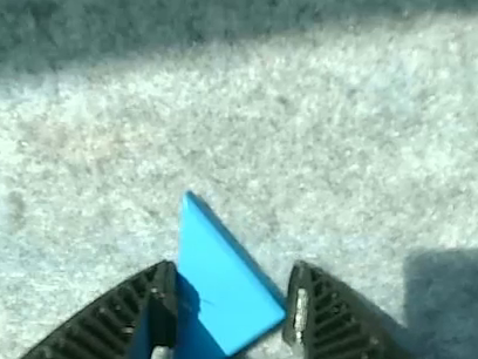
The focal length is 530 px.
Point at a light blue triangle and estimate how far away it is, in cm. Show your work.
Position in the image: (229, 302)
Opposite edges: (179, 291), (282, 297)
Size in pixels = √((282 − 179)² + (297 − 291)²) = 103 px
Real size ≈ 2.3 cm
Depth = focal length × real size / size in pixels = 530 × 2.3 / 103 = 11.8 cm
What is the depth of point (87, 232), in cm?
12.6
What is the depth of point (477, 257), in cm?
11.9
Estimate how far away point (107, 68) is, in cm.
11.9
